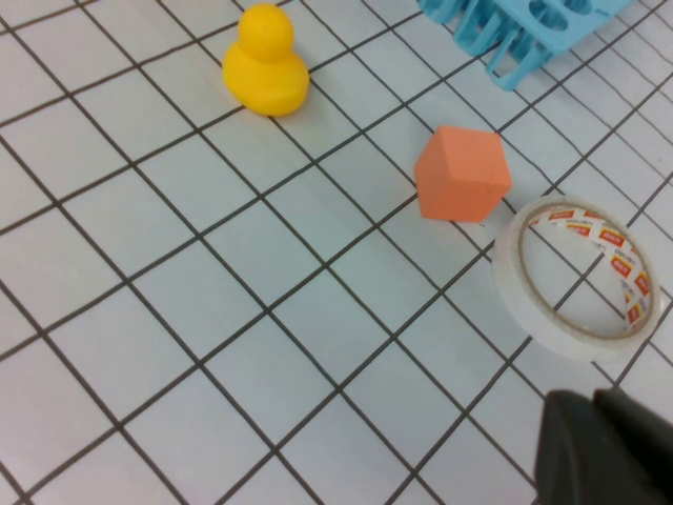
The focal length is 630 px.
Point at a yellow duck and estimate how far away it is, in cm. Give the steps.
Pixel: (265, 63)
Opposite edges: (223, 76), (296, 51)
Size in pixels = sqrt((296 - 223)**2 + (76 - 51)**2) = 77 px
Physical size ~ 4.2 cm
Depth = focal length * physical size / size in pixels = 630 * 4.2 / 77 = 34.4 cm
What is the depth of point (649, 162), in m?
0.44
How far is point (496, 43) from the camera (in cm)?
43.9
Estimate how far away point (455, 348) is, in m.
0.32
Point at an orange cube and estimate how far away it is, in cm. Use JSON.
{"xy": [463, 174], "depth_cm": 32.3}
